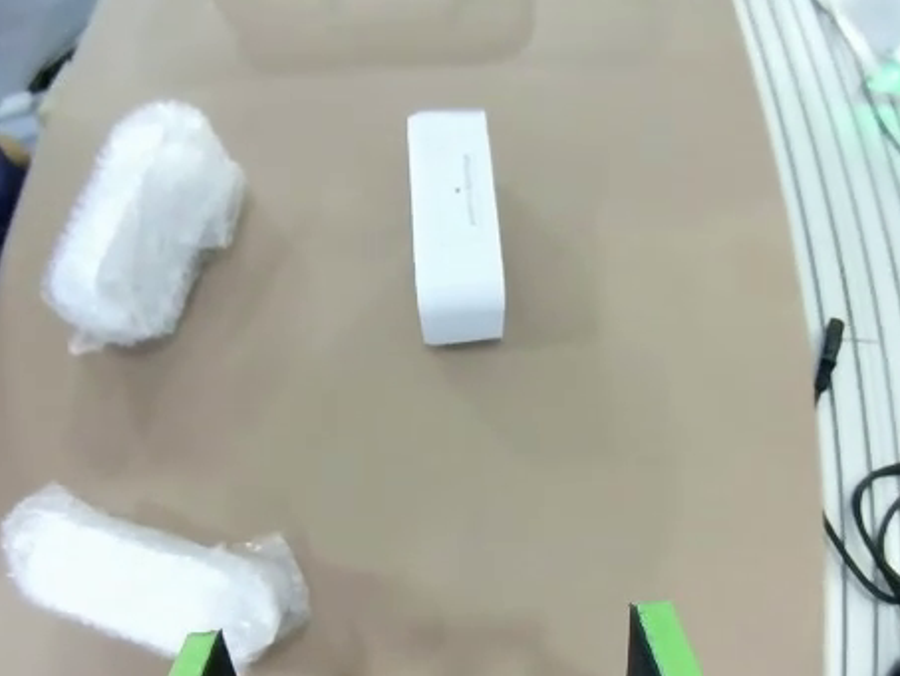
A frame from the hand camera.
Side to side, the width of the bare white clock is about 4.7 centimeters.
The bare white clock lies at roughly 38.4 centimeters from the camera.
